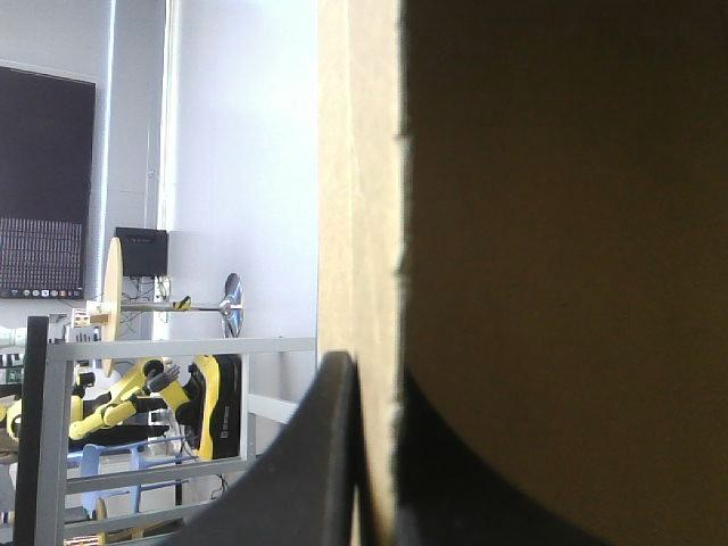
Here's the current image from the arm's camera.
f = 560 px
Comparing the surface at column 276, row 107 with the surface at column 26, row 270, the nearer to the camera is the surface at column 276, row 107.
As for the surface at column 120, row 149 and the surface at column 231, row 125, the farther away is the surface at column 120, row 149.
Relative to the camera, the surface at column 90, row 264 sits at a depth of 3.85 m.
The distance from the camera to the surface at column 94, row 249 is 3.86 m.
Along the camera's viewing axis, the surface at column 204, row 223 is 3.38 m out.
Straight-line distance, the surface at column 231, row 125 to the surface at column 26, row 270: 1.76 m.
As the crow flies, the surface at column 120, row 149 to the surface at column 90, row 264 is 0.82 m.
